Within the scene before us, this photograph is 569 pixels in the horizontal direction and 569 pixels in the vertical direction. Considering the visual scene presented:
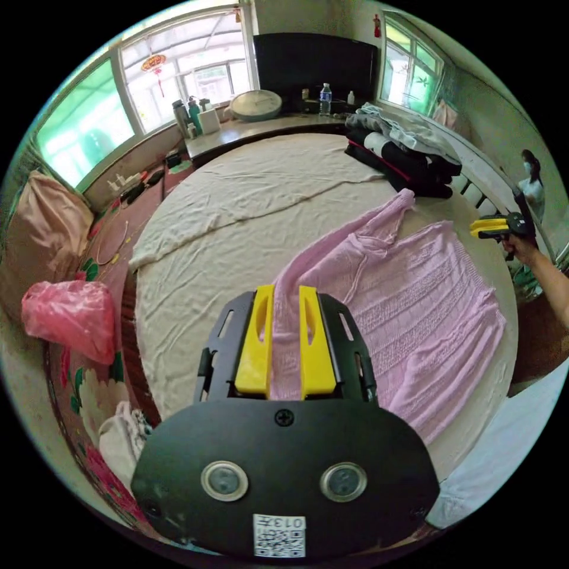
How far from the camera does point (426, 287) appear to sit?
256 millimetres

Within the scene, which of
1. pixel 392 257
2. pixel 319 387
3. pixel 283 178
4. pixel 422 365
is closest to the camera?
pixel 319 387

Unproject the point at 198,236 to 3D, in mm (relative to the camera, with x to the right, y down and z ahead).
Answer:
(-199, -113, 328)

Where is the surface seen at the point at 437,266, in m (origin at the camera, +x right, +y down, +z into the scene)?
(0.327, -0.047, 0.277)

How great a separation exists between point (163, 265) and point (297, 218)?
31.2 cm

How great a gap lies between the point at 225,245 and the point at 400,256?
354 mm

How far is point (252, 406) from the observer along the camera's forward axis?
4.8 centimetres

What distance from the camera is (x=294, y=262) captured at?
26.5cm

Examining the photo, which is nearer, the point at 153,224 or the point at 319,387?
the point at 319,387

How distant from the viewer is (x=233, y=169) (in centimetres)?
44.9

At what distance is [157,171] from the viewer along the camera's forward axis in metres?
0.661

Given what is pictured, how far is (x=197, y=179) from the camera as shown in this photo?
446mm

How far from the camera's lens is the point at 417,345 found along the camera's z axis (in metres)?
0.216

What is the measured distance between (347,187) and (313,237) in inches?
8.50

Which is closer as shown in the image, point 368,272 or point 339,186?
point 368,272

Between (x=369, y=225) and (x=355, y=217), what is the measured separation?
4.4 cm

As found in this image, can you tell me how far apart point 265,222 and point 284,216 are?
0.043 m

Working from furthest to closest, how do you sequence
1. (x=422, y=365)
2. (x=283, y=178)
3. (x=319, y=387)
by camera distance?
(x=283, y=178) > (x=422, y=365) > (x=319, y=387)

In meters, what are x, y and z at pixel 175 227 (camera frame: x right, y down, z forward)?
(-0.286, -0.153, 0.349)

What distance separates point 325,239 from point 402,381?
0.893ft

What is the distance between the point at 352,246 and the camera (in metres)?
0.271

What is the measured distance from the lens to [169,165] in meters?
0.685

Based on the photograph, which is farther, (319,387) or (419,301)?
(419,301)
